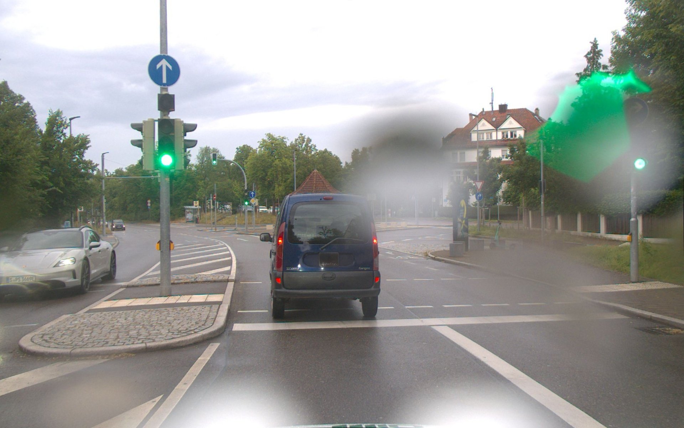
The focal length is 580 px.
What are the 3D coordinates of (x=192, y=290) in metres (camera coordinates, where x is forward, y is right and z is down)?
(11.64, -3.14, 1.54)

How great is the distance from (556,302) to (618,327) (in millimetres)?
2169

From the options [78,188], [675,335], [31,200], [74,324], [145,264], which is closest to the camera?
[675,335]

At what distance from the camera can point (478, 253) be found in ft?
70.0

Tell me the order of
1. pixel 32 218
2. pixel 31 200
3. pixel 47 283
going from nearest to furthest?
1. pixel 47 283
2. pixel 31 200
3. pixel 32 218

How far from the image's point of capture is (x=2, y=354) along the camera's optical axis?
6.80m

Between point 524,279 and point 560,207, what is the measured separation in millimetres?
30054

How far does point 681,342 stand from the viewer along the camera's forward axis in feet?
23.1

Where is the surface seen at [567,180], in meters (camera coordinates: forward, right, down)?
(37.96, 14.52, -1.89)

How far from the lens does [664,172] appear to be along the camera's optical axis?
3620 centimetres

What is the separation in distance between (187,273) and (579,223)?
31.4m

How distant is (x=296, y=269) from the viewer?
794 centimetres

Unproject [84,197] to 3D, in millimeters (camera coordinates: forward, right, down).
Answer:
(37362, -17067, -839)

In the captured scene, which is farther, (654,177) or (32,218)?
(654,177)

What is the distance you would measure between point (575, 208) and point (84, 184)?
32.5 metres

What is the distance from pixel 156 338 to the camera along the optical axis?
6683 mm

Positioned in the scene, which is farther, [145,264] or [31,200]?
[31,200]

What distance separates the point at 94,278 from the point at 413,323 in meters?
8.26

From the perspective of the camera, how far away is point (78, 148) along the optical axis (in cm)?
3618

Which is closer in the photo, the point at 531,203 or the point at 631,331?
the point at 631,331

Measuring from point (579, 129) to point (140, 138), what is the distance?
113 feet

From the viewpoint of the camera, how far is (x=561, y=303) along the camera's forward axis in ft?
33.2

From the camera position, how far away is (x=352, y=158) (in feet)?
249
